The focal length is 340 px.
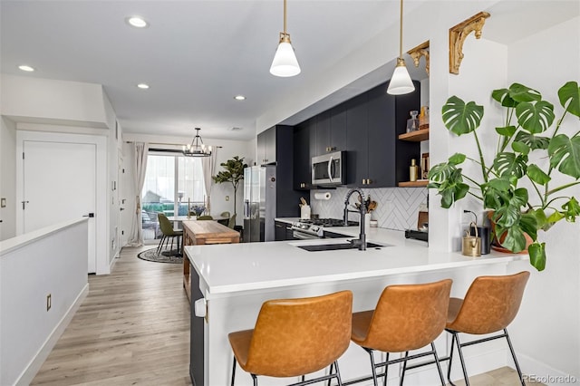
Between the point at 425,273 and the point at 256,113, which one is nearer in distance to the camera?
the point at 425,273

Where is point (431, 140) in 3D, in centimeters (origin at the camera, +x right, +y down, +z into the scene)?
(100, -37, 241)

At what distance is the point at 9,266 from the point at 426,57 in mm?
3065

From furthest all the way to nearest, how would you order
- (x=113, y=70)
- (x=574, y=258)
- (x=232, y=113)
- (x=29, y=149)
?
(x=232, y=113)
(x=29, y=149)
(x=113, y=70)
(x=574, y=258)

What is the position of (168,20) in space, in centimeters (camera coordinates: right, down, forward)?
(-100, -141, 278)

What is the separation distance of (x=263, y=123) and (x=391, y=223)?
3194mm

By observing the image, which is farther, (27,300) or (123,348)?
(123,348)

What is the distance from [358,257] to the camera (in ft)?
6.64

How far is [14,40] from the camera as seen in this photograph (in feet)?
10.6

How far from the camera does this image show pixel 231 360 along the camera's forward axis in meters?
1.82

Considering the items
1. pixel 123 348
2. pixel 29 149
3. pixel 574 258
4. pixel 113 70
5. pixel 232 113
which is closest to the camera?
pixel 574 258

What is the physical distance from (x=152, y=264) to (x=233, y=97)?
10.8 feet

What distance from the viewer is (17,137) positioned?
4.68 metres

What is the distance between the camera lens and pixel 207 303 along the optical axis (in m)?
1.77

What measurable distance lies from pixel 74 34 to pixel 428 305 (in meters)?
3.56

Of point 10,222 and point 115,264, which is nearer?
point 10,222

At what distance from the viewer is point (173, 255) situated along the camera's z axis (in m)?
6.75

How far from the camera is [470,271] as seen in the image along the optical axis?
2367 millimetres

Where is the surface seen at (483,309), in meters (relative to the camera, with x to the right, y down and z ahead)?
(1.01, 0.61, 1.78)

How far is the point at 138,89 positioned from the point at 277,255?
368 centimetres

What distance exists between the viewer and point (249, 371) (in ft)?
4.49

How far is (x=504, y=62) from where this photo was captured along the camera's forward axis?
8.16ft

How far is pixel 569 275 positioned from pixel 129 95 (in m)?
5.29
